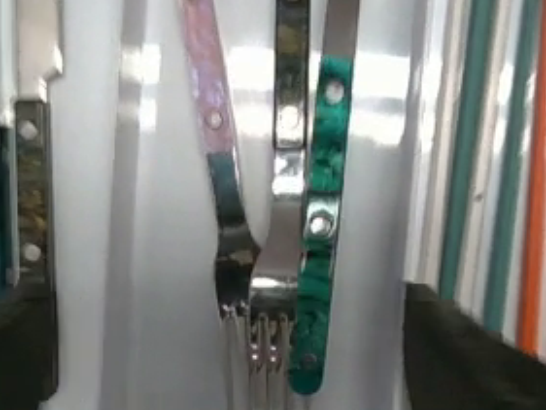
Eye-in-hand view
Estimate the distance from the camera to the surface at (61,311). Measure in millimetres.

294 mm

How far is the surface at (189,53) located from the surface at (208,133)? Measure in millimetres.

30 mm

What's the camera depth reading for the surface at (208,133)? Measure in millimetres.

282 mm

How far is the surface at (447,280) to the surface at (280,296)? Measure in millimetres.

62 mm

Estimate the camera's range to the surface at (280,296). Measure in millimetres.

282 mm

